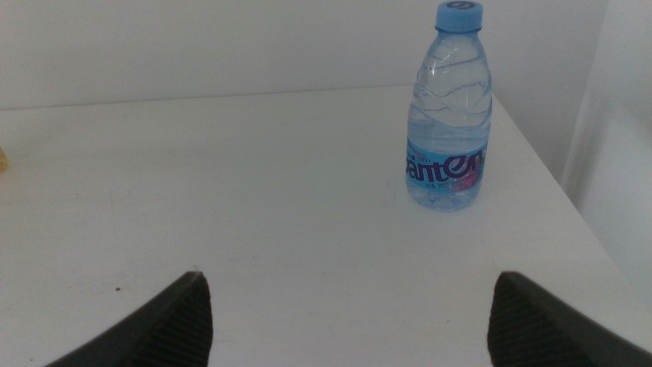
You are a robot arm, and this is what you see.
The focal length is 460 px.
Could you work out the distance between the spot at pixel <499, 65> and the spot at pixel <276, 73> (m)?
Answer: The distance is about 0.302 metres.
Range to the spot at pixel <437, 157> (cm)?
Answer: Around 37.6 centimetres.
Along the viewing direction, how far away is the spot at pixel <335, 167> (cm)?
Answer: Roughly 47.4 centimetres.
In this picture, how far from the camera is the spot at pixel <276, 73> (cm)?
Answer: About 62.4 centimetres.
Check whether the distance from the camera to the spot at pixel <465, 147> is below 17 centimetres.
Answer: no
